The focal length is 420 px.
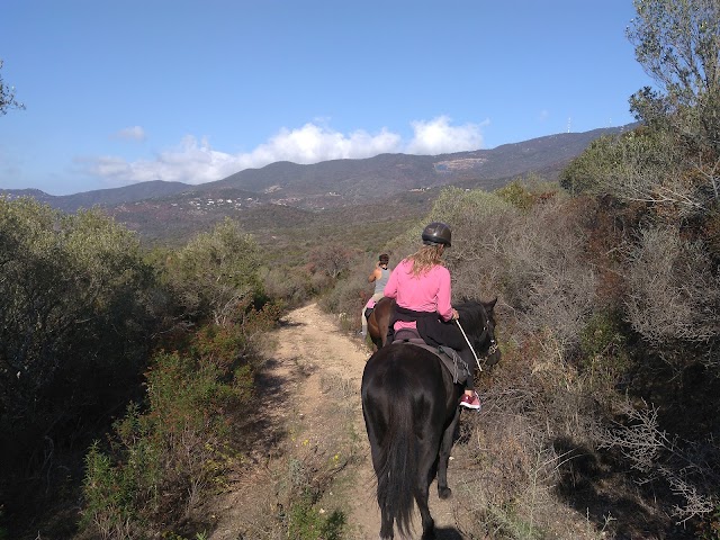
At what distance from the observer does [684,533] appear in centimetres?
409

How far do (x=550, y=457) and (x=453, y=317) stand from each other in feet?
6.67

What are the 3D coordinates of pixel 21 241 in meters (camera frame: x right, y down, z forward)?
(-5.92, -0.50, 7.41)

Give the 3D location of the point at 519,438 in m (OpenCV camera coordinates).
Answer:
(1.87, 1.98, 4.97)

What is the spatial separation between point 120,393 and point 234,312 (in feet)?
24.2

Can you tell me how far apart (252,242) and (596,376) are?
1683 centimetres

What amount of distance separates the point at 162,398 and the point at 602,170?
10.3m

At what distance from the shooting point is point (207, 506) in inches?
201

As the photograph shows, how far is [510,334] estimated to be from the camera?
26.1ft

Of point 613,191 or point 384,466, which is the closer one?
point 384,466

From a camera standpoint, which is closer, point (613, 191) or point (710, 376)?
point (710, 376)

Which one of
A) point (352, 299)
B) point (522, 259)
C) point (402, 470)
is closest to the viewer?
point (402, 470)

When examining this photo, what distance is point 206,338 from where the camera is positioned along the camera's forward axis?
8539 mm

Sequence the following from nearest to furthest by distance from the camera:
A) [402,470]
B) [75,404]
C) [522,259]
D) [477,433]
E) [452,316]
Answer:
[402,470], [452,316], [477,433], [75,404], [522,259]

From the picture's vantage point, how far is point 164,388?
20.1 ft

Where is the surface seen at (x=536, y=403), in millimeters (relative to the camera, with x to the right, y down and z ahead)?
(2420, 1832, 5809)

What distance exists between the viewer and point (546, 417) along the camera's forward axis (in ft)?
17.7

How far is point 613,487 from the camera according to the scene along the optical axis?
4867mm

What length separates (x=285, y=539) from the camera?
4098 millimetres

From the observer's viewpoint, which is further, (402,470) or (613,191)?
(613,191)

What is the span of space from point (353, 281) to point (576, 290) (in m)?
14.5

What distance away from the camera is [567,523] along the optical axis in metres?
4.31

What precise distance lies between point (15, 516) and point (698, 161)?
11.1 meters
